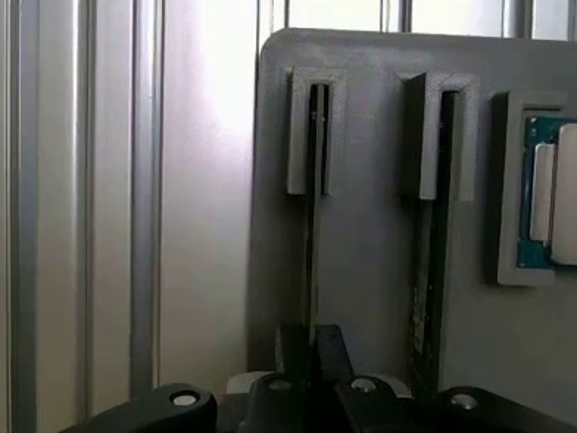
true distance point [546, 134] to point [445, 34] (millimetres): 43
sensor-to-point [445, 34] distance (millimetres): 179
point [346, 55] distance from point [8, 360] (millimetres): 146
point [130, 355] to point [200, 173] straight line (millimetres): 64
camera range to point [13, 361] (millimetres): 188
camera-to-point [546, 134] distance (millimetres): 171
